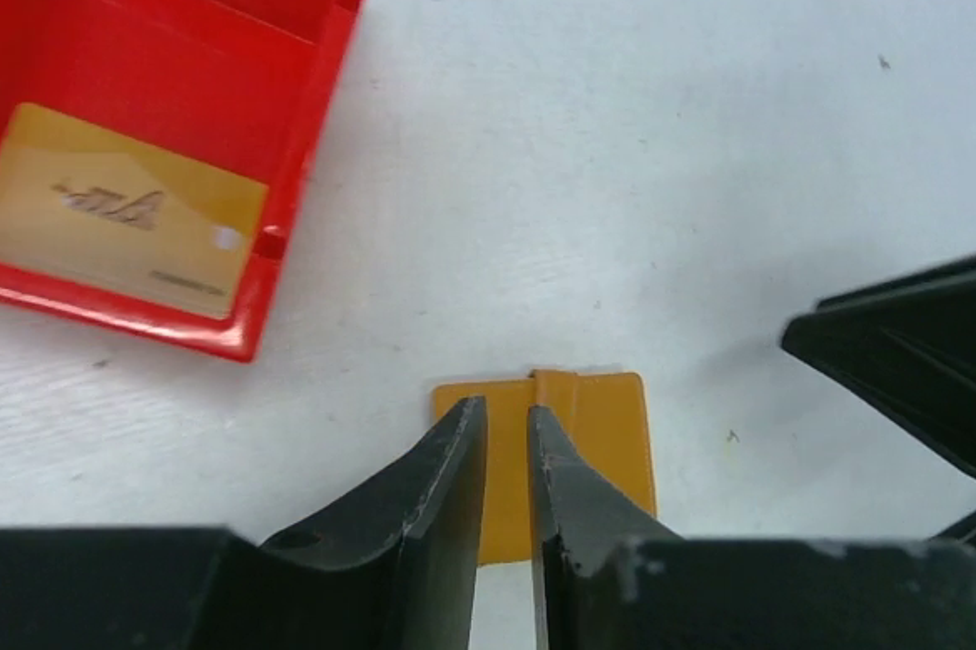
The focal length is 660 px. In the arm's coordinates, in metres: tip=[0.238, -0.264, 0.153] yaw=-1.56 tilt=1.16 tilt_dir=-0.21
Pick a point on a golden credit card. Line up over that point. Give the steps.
Golden credit card: at (101, 209)
Spot straight below the gripper: (365, 450)
Offset right in the picture ≈ -0.104 m
Offset up in the picture ≈ 0.084 m
Picture right, in the arm's axes = (cos(yaw), sin(yaw)) = (cos(-1.56), sin(-1.56)) = (0.011, -1.000)
Picture up, in the arm's axes = (-sin(yaw), cos(yaw)) = (1.000, 0.011)
Move = offset right × picture right + offset up × picture up = -0.104 × (0.011, -1.000) + 0.084 × (1.000, 0.011) = (0.083, 0.105) m
New position = tip + move = (0.238, -0.264) + (0.083, 0.105) = (0.321, -0.159) m
Length of the move = √(0.083² + 0.105²) = 0.134 m
Already lined up (within 0.02 m)? 0.134 ≥ 0.02, so no
